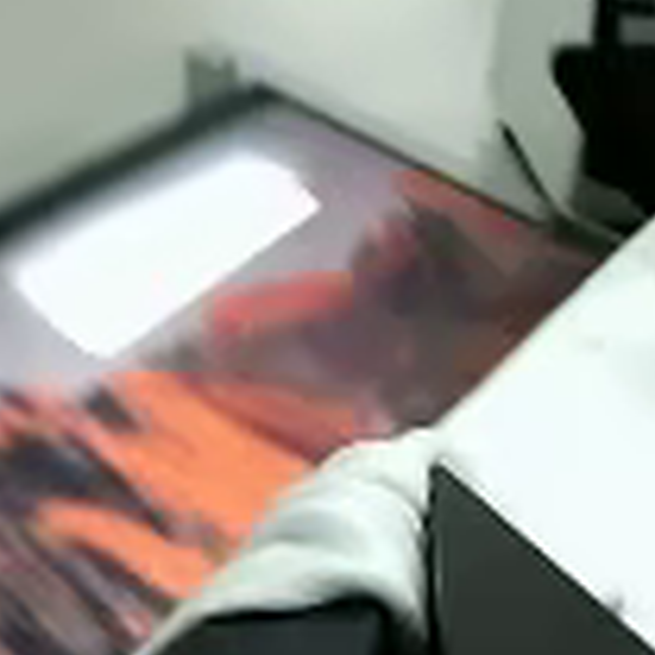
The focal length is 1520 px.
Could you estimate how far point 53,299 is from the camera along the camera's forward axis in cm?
117.6

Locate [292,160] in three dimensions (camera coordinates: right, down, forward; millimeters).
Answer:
(-32, -154, 1398)

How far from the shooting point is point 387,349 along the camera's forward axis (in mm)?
1178

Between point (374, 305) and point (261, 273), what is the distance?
0.316 ft

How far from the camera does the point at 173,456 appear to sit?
104.4 centimetres

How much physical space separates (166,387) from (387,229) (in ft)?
1.001

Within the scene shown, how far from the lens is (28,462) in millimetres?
1020

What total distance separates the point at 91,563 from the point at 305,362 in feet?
0.869

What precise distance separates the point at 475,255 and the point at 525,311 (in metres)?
0.087

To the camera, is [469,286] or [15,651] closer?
[15,651]

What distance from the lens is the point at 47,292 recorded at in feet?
3.871

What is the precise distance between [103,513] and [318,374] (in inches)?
8.66

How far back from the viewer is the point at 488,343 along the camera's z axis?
1202 mm

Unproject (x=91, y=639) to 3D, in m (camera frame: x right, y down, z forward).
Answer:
(-0.139, 0.185, 0.908)

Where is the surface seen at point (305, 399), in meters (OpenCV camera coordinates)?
(-0.016, 0.053, 1.113)

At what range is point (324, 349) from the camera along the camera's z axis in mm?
1168

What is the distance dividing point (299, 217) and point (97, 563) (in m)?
0.452

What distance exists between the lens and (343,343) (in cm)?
117.7

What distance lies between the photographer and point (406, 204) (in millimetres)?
1364
